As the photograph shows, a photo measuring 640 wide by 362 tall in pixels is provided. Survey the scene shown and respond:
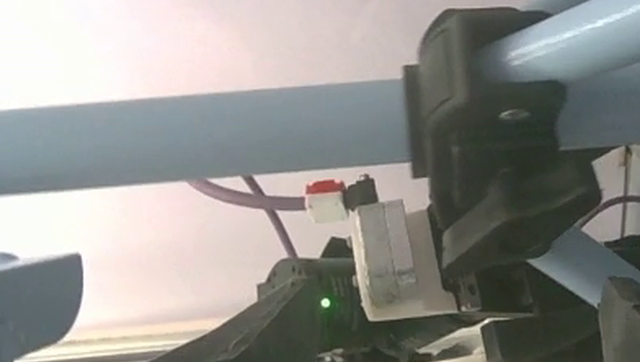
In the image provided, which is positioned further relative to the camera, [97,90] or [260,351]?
[97,90]

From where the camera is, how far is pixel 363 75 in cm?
82.8

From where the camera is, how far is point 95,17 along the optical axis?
0.826 m

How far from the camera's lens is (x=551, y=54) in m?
0.115

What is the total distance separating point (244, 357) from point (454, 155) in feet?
0.191

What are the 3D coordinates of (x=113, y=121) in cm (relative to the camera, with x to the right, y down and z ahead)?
(-4.1, -1.2, 15.8)

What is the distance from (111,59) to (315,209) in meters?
0.567

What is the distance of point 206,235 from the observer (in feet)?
3.097

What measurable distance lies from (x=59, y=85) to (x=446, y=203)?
2.612 feet

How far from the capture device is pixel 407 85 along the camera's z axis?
145mm

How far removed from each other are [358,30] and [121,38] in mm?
257

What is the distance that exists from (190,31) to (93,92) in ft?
0.449

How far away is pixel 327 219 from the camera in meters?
0.350

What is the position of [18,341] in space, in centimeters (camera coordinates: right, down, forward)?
(-12.1, 6.6, 31.9)

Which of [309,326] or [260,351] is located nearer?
[260,351]

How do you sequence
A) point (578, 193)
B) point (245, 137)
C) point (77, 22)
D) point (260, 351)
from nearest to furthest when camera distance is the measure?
point (260, 351), point (578, 193), point (245, 137), point (77, 22)

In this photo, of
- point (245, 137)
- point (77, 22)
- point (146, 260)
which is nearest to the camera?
point (245, 137)

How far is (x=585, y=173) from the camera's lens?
131 mm

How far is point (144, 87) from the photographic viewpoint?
0.861 meters

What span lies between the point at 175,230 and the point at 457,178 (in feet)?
2.736

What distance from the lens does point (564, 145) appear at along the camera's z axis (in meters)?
0.134

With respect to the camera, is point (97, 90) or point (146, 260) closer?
point (97, 90)

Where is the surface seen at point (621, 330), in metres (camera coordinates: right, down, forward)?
(0.053, 0.026, 0.117)
